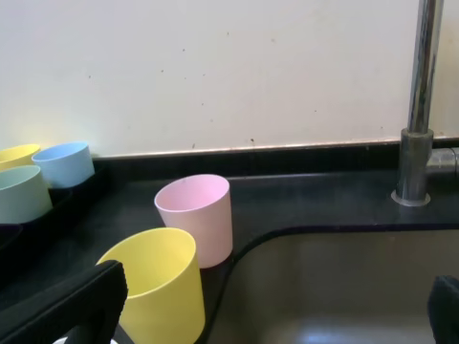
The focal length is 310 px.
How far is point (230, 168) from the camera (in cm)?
50.6
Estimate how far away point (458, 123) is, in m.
0.464
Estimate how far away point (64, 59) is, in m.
0.467
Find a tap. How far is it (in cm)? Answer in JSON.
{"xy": [424, 161], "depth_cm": 37.3}
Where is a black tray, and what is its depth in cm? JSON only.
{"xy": [9, 245], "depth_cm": 34.7}
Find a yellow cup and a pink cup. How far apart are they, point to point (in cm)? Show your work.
Yellow cup: pixel (162, 314), depth ≈ 21.8 cm
Pink cup: pixel (192, 200), depth ≈ 34.6 cm
Offset across the image ≈ 7.1 cm
Depth offset = 34.6 − 21.8 = 12.8 cm
Total distance = √(offset across the image² + depth offset²) = √(7.1² + 12.8²) = 14.6 cm
